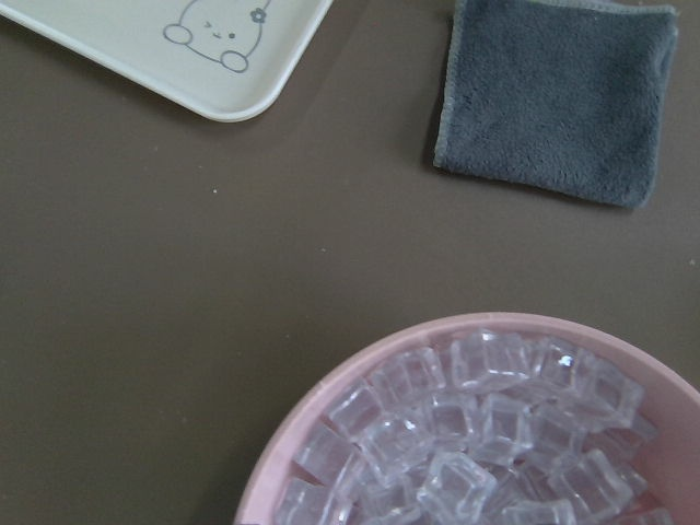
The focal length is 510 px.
Along the camera's viewing axis, the point at (84,478) is 28.6cm out.
From the point at (662,38) to the point at (63,233) it is 37.5cm.
The distance between the lens and the point at (646,387) is 19.2cm.
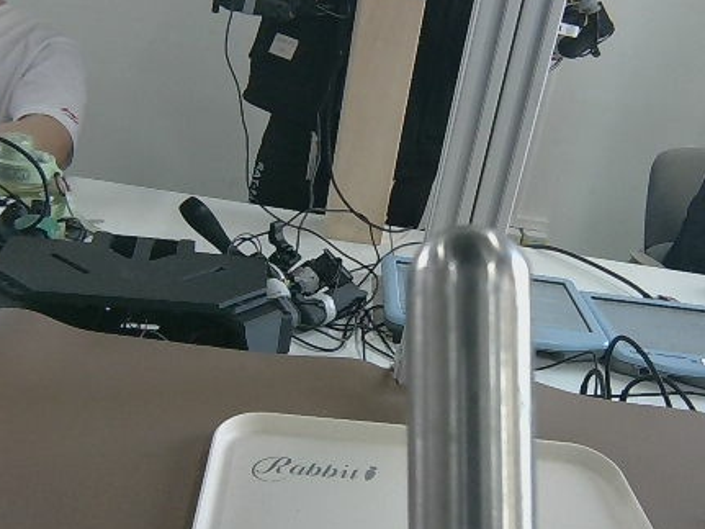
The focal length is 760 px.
Along the camera's viewing axis, the point at (35,457) is 50.7cm out.
From the point at (35,457) to the point at (512,72) it is 41.8cm.
The distance between the lens and the point at (553,28) is 54.0cm.
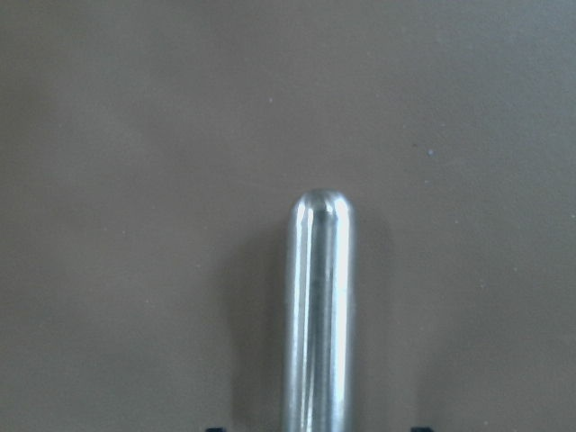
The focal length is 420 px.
Along the camera's viewing axis, the point at (283,325) is 15.6cm out.
From the point at (462,362) to the point at (278,75) it is 12.7cm.
The distance between the lens and the point at (381,412) is 15.6cm.
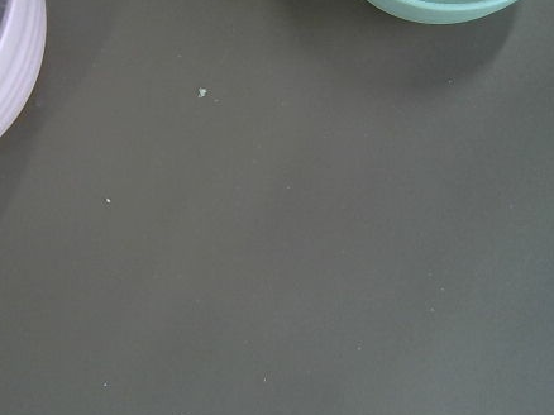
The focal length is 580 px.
Along the camera's viewing axis, the point at (480,239) is 31.7cm out.
From the point at (225,109) to the point at (480,239) it is 15.9cm.
The distance between the lens and the point at (225,109) is 33.8cm.
